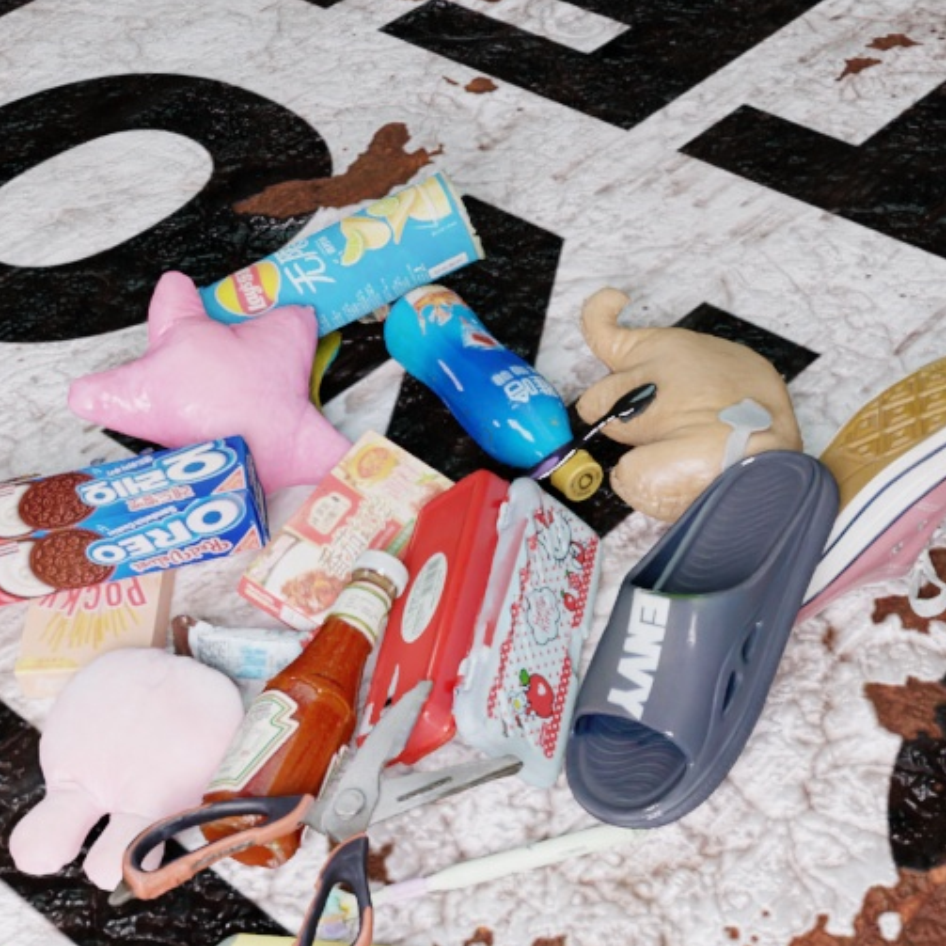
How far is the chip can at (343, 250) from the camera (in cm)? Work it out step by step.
Edge pixels: (213, 319), (459, 196)
Physical span across the view ≈ 19.9 cm
Span in the image = √((459 − 213)² + (319 − 196)²) = 275 px
Focal length ≈ 1730 px
Distance = focal length × physical span ÷ span in the image = 1730 × 19.9 ÷ 275 = 125.2 cm
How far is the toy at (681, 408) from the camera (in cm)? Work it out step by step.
Edge pixels: (594, 292), (705, 489)
Physical span across the view ≈ 15.2 cm
Span in the image = √((705 − 594)² + (489 − 292)²) = 226 px
Distance = focal length × physical span ÷ span in the image = 1730 × 15.2 ÷ 226 = 116.4 cm
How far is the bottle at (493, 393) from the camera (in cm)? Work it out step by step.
Edge pixels: (400, 300), (593, 493)
Physical span across the view ≈ 18.8 cm
Span in the image = √((593 − 400)² + (493 − 300)²) = 273 px
Distance = focal length × physical span ÷ span in the image = 1730 × 18.8 ÷ 273 = 119.1 cm
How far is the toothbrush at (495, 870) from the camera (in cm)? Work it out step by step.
Edge pixels: (318, 936), (631, 830)
Physical span across the view ≈ 18.1 cm
Span in the image = √((631 − 318)² + (936 − 830)²) = 330 px
Distance = focal length × physical span ÷ span in the image = 1730 × 18.1 ÷ 330 = 94.9 cm
